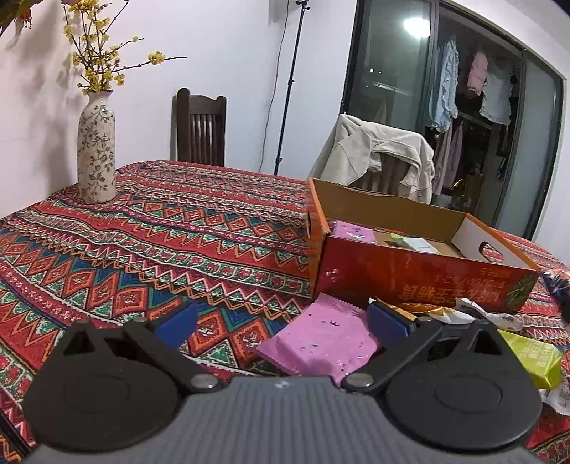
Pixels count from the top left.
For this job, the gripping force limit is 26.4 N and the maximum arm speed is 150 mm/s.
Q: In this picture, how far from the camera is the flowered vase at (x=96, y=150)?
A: 33.7 centimetres
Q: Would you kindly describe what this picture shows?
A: Two black gripper fingers are in front of a table with a patterned cloth, on which there are colourful packets, a brown divided box and a vase of yellow flowers, with a chair and a mirror behind.
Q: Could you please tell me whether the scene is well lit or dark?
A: The scene is well lit.
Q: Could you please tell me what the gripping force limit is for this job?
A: The gripping force limit is 26.4 N.
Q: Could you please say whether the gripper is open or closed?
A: The gripper is open.
